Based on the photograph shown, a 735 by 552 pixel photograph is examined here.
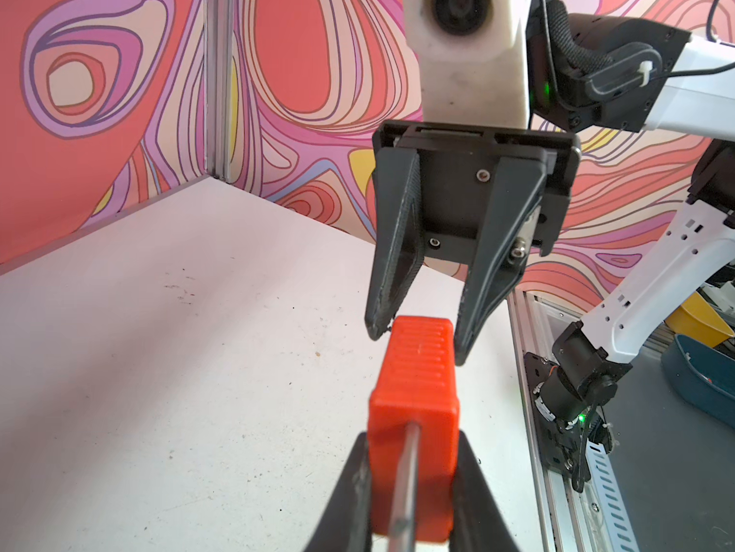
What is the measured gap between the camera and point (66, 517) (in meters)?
0.299

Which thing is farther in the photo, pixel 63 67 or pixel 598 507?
pixel 63 67

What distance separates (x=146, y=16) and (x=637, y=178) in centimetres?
87.9

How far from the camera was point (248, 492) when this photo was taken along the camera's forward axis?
0.335 metres

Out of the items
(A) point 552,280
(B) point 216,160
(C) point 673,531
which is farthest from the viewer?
(B) point 216,160

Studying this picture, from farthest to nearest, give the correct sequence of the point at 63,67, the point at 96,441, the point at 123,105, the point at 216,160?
1. the point at 216,160
2. the point at 123,105
3. the point at 63,67
4. the point at 96,441

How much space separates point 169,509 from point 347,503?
1.101 feet

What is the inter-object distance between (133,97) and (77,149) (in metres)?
0.115

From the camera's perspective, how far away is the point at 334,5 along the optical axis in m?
0.576

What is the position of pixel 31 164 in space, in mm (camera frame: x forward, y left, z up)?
(479, 433, 137)

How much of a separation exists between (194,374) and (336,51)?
0.558m

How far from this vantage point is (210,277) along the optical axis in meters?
0.531

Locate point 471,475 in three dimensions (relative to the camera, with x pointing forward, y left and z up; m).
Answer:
(0.071, -0.024, -0.041)

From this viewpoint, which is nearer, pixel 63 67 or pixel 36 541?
pixel 36 541

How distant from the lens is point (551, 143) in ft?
0.459

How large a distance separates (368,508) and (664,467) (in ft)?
2.137

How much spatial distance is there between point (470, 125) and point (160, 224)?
591mm

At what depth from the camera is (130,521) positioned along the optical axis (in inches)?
11.99

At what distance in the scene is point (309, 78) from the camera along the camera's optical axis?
2.137 feet

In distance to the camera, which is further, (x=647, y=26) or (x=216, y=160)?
(x=216, y=160)

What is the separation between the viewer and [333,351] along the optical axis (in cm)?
48.1

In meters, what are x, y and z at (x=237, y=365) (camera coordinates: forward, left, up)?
(0.432, 0.158, -0.103)

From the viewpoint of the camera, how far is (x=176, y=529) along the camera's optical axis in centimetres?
30.6
